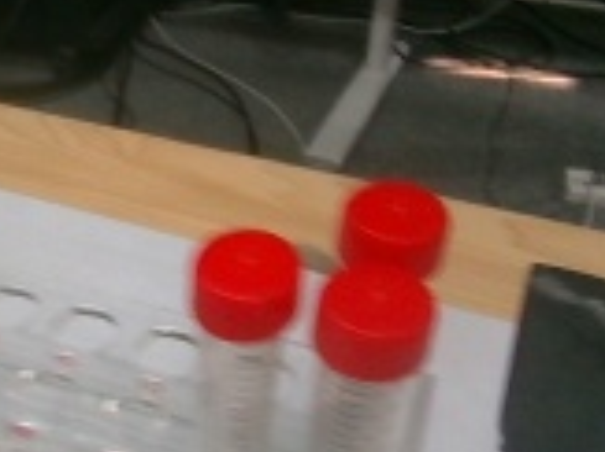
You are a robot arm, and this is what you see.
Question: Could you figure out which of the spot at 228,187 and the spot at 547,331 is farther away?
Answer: the spot at 228,187

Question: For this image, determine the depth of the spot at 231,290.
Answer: 14.2cm

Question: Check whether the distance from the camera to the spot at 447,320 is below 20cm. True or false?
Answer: false

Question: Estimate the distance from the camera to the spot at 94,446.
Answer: 18.1cm

